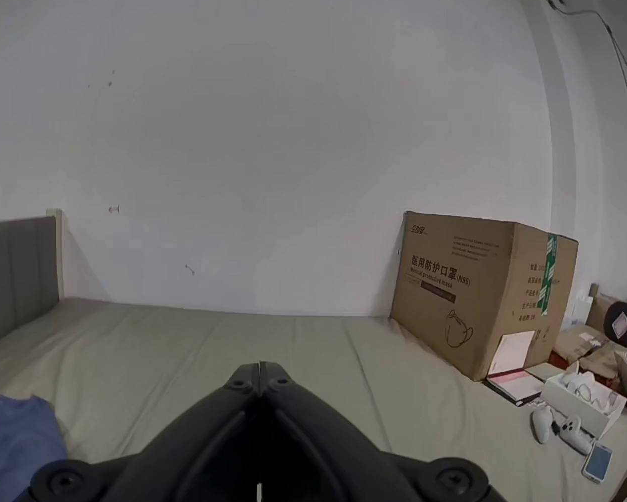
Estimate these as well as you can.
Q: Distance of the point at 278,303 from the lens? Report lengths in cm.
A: 116.9cm
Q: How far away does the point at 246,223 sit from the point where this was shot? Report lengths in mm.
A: 1084mm
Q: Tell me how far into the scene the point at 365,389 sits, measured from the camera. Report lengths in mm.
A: 690mm
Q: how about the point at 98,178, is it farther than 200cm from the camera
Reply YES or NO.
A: NO
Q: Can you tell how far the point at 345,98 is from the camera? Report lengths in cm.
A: 112.5cm
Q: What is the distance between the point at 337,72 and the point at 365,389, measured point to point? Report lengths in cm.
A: 120.8cm
